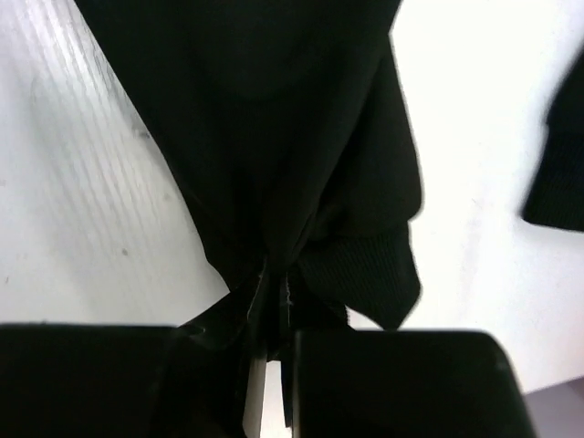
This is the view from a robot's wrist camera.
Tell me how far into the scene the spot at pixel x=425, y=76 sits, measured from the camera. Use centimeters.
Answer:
14.5
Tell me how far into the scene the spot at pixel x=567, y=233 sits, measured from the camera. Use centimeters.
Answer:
20.6
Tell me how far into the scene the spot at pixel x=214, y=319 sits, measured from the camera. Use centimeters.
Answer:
8.1
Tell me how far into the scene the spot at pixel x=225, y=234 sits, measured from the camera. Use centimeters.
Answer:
14.8
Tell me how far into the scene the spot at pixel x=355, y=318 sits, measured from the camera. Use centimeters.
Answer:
19.3
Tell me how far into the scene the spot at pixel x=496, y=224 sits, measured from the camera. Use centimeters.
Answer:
19.0
